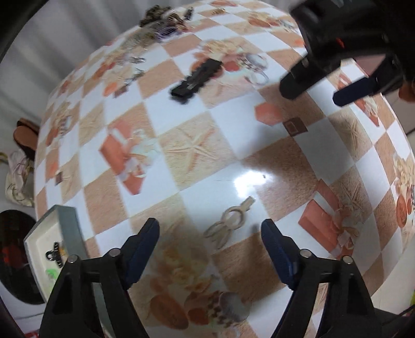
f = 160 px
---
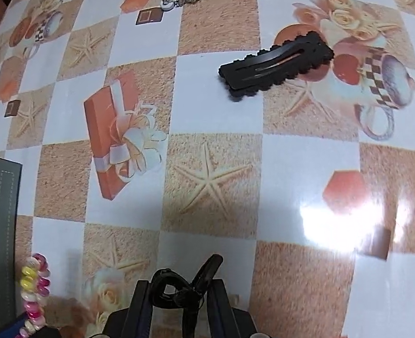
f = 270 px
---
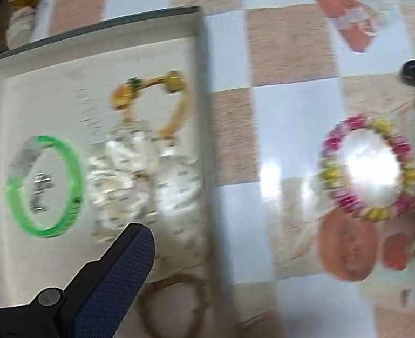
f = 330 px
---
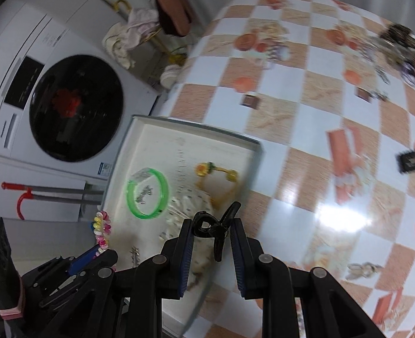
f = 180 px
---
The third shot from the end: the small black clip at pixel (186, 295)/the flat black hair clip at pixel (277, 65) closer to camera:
The small black clip
